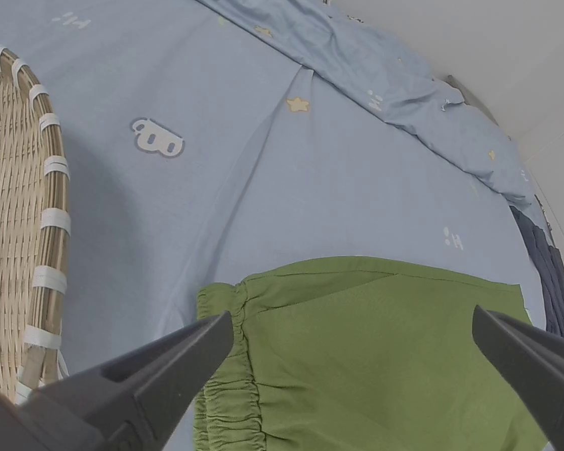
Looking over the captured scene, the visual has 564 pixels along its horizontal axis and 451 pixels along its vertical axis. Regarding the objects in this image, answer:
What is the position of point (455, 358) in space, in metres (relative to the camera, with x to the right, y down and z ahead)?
(0.168, 0.145, 0.219)

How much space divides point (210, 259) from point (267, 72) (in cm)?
27.7

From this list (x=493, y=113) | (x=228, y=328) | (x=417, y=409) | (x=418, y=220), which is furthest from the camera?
(x=493, y=113)

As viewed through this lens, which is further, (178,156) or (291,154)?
(291,154)

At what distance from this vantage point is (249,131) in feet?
0.882

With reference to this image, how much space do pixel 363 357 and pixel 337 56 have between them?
0.451 meters

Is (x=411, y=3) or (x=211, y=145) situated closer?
(x=211, y=145)

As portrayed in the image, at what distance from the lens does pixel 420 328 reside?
22.0 cm

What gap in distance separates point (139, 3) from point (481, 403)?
668 mm

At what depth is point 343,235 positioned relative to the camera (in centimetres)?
25.9

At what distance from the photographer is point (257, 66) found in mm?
333

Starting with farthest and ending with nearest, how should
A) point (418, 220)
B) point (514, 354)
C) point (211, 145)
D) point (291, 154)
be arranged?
point (418, 220), point (291, 154), point (211, 145), point (514, 354)

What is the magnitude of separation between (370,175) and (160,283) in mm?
267

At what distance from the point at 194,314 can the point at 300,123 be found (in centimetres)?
24.6

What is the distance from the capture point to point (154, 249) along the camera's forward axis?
18.3 cm

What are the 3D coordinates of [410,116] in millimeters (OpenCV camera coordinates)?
(237, -206, 427)

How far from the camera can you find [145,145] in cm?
21.3

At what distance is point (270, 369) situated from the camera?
15.7 centimetres

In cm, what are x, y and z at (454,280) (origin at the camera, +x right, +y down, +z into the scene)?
(20.5, 7.5, 27.4)

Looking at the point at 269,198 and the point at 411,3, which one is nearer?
the point at 269,198

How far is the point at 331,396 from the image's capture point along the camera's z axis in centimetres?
16.2

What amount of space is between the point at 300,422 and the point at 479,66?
5.730 feet

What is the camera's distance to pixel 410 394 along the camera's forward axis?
0.598ft
